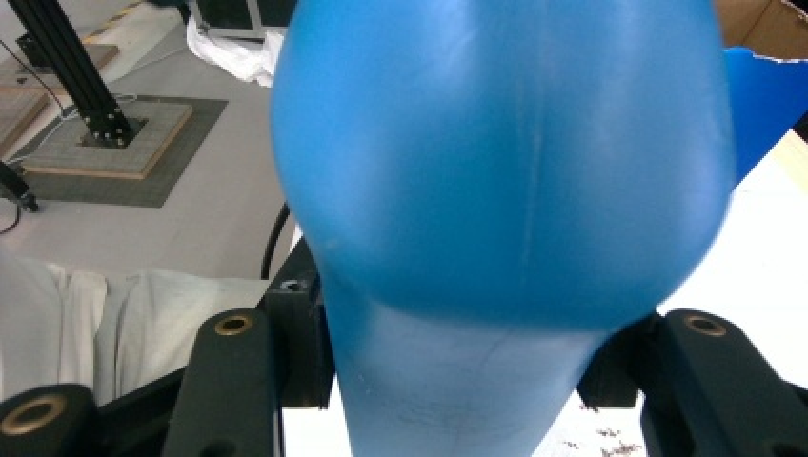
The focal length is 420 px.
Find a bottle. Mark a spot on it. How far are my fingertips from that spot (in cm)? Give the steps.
Where the fingertips would meet: pixel (436, 251), depth ≈ 11.2 cm
Bottle: pixel (504, 130), depth ≈ 4.1 cm
Ahead = object depth − fingertip depth = 4.1 − 11.2 = -7.1 cm
Right of the fingertips ≈ 0.1 cm
Down from the fingertips ≈ -1.6 cm
Straight-line distance = √(ahead² + right² + down²) = √((-7.1)² + 0.1² + (-1.6)²) = 7.3 cm
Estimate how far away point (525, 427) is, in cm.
7.8
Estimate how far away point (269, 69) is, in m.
1.877
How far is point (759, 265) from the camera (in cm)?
35.7
